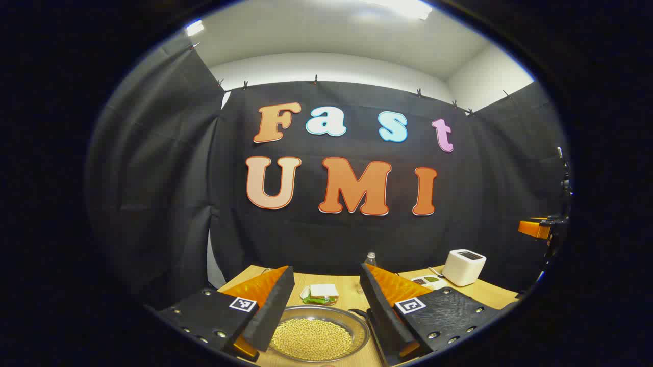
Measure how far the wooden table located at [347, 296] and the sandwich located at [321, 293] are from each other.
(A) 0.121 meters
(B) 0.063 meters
(A)
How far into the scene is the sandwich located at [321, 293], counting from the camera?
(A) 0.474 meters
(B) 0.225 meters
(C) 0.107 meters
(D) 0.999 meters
(A)
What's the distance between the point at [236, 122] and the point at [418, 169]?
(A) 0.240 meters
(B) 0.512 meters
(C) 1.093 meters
(C)
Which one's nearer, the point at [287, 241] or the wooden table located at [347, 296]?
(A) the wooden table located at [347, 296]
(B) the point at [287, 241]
(A)
